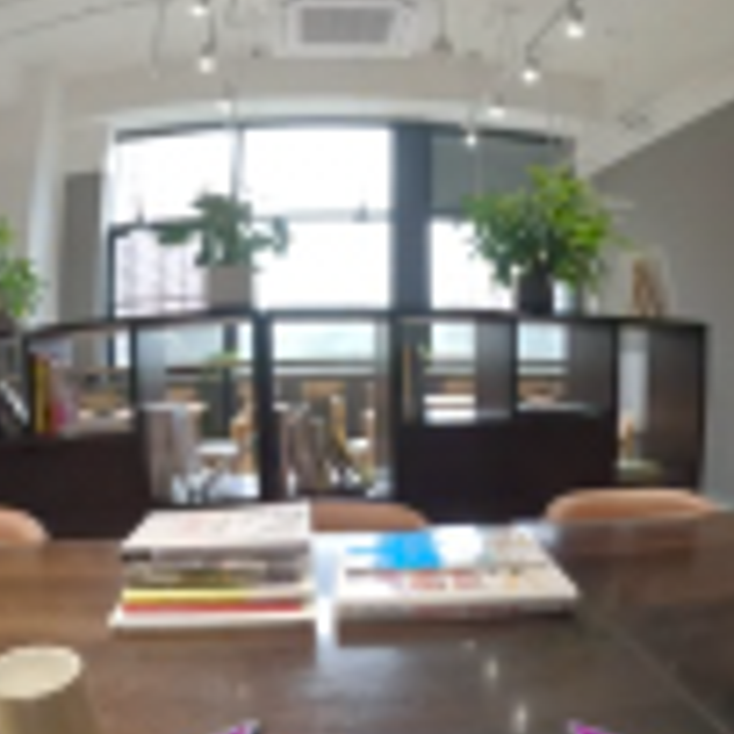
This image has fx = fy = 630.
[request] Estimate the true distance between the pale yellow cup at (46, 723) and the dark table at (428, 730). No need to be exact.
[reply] 30 centimetres
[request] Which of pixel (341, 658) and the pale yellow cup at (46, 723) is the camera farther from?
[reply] pixel (341, 658)
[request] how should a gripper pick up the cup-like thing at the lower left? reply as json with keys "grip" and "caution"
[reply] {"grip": "close gently around its sides and lift straight up", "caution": "keep it upright in case there's something inside, and don't squeeze hard"}
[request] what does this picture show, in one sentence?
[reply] it's a slightly blurry view of a bright room with stacks of books on a brown table and a dark shelf with plants in front of large windows.
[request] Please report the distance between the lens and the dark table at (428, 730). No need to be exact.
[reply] 44 centimetres
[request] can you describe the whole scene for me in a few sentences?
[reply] a shiny brown table sits in the foreground with two piles of books or magazines on it and a pale cup-like object at the lower left. behind it are some tan chair backs and a dark open shelf unit topped with leafy green plants. big bright windows fill the back wall, and small spotlights hang from the white ceiling.
